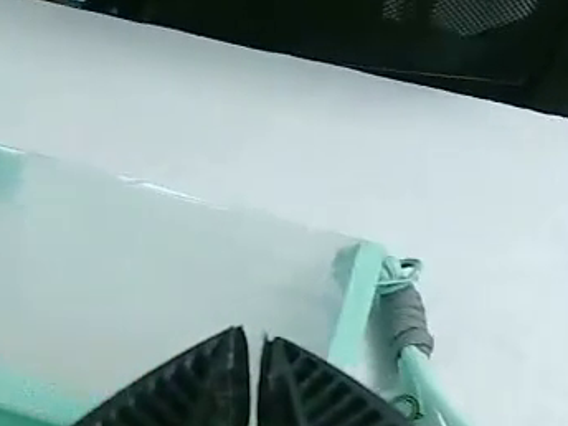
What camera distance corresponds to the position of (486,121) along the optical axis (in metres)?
0.405

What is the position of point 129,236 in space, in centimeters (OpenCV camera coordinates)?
(-6.2, 1.0, 29.7)

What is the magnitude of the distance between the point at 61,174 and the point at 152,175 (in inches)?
1.51

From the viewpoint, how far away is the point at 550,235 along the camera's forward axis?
336 mm

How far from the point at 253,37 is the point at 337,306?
0.376 meters

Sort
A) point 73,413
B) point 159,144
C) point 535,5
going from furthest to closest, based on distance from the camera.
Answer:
point 535,5 → point 159,144 → point 73,413

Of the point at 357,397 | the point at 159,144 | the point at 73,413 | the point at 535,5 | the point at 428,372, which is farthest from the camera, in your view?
the point at 535,5

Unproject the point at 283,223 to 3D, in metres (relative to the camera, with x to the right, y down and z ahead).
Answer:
(0.000, 0.005, 0.317)

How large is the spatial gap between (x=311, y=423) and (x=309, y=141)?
10.63 inches

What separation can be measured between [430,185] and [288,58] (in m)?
0.128

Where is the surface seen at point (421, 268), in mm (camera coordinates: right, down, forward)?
(57, 23, 305)

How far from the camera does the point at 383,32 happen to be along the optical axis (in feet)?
1.877

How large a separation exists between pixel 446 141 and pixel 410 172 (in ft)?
0.127

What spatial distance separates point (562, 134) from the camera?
1.327ft

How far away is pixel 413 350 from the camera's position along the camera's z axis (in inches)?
10.36

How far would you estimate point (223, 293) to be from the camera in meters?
0.280

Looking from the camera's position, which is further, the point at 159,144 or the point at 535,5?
the point at 535,5

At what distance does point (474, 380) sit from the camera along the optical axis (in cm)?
26.5

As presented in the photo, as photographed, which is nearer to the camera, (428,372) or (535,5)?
(428,372)

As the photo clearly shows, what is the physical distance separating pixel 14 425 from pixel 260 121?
21.3 cm

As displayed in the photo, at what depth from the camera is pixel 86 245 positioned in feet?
0.952

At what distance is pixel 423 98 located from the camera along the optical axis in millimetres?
415

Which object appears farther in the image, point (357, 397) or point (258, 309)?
point (258, 309)
